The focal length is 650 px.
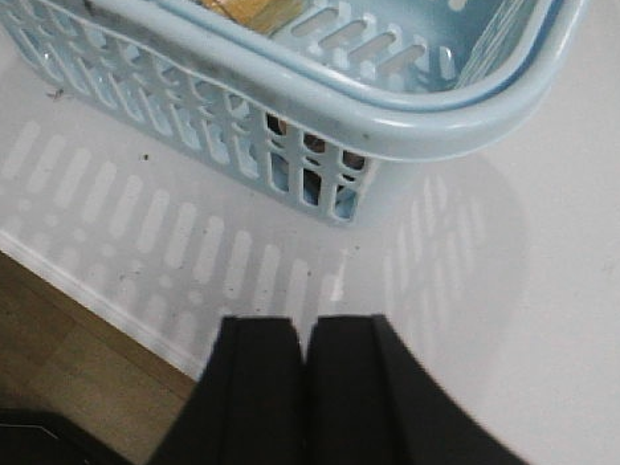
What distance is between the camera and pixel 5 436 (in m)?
1.098

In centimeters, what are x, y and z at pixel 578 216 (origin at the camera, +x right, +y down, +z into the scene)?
(16.6, -1.0, 41.1)

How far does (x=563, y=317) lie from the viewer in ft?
1.271

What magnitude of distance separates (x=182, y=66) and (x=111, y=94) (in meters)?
0.163

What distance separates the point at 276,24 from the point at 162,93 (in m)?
0.130

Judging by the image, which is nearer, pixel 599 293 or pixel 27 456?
pixel 599 293

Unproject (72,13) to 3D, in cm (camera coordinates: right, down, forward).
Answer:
(-8.6, -7.9, 23.2)

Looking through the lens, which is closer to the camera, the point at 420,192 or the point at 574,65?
the point at 420,192

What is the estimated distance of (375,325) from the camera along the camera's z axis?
0.361 ft

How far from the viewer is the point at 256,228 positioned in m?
0.394

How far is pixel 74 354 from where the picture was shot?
118.9 centimetres

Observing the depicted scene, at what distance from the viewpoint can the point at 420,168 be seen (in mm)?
416

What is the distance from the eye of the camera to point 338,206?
0.378m

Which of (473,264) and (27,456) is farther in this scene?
(27,456)

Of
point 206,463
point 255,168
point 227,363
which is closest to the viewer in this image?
point 206,463

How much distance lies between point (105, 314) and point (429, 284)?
0.617 ft

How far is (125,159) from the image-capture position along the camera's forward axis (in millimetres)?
404

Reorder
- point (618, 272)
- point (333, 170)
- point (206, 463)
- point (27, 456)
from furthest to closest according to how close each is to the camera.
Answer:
point (27, 456)
point (618, 272)
point (333, 170)
point (206, 463)

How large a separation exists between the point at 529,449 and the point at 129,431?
930 millimetres

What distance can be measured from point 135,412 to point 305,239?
88.6 cm

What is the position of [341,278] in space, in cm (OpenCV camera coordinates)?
(1.8, 2.7, 38.7)

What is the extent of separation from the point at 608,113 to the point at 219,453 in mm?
429

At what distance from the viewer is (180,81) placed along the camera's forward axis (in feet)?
0.962
